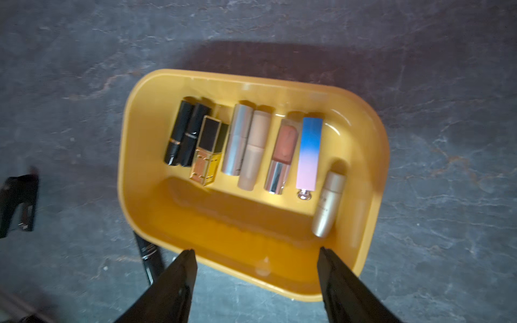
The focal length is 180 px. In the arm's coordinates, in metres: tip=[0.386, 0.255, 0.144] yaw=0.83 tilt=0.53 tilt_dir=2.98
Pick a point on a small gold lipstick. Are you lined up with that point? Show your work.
Small gold lipstick: at (327, 204)
Spot straight below the gripper: (288, 201)
Error right in the image ≈ 0.041 m
Error up in the image ≈ 0.004 m
Image right, in the arm's axes = (cos(yaw), sin(yaw)) = (cos(0.83), sin(0.83)) = (0.675, 0.738)
Image up, in the arm's axes = (-sin(yaw), cos(yaw)) = (-0.738, 0.675)
Move = error right × image right + error up × image up = 0.041 × (0.675, 0.738) + 0.004 × (-0.738, 0.675) = (0.025, 0.033) m
Target = tip + move = (0.386, 0.255) + (0.025, 0.033) = (0.411, 0.288) m
Distance to move = √(0.025² + 0.033²) = 0.041 m
Lined up (within 0.02 m)? 0.041 ≥ 0.02, so no
